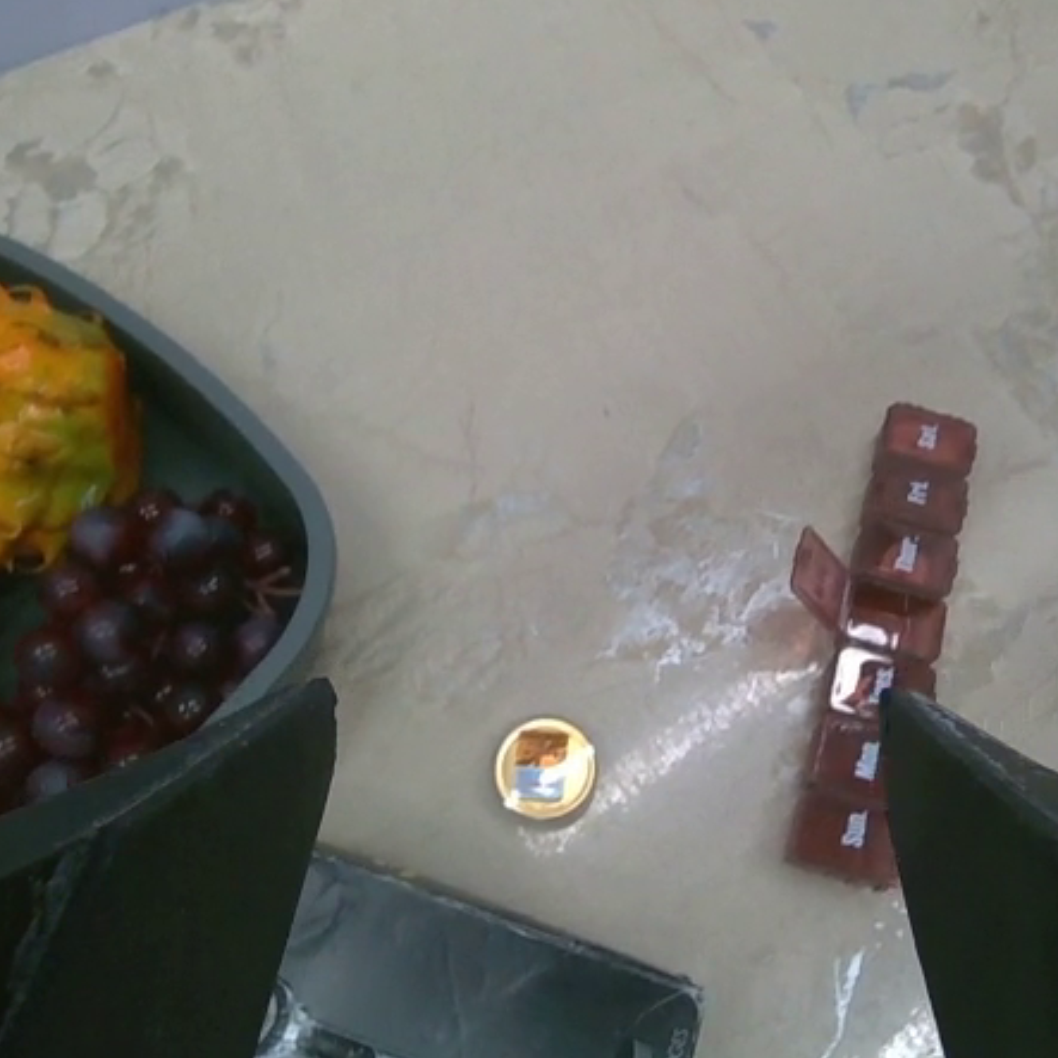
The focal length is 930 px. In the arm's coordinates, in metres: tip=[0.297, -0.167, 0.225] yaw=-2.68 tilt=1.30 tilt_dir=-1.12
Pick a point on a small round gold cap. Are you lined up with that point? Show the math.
Small round gold cap: at (545, 767)
Going straight down, the gripper lands at: (605, 878)
Offset right in the picture ~ -0.022 m
Offset up in the picture ~ 0.037 m
Picture right, in the arm's axes = (cos(yaw), sin(yaw)) = (cos(-2.68), sin(-2.68)) = (-0.895, -0.445)
Picture up, in the arm's axes = (-sin(yaw), cos(yaw)) = (0.445, -0.895)
Move = offset right * picture right + offset up * picture up = -0.022 * (-0.895, -0.445) + 0.037 * (0.445, -0.895) = (0.036, -0.023) m
Target = tip + move = (0.297, -0.167) + (0.036, -0.023) = (0.333, -0.190) m
Length of the move = sqrt(0.036**2 + (-0.023)**2) = 0.043 m
Lined up (within 0.02 m)? 0.043 >= 0.02, so no
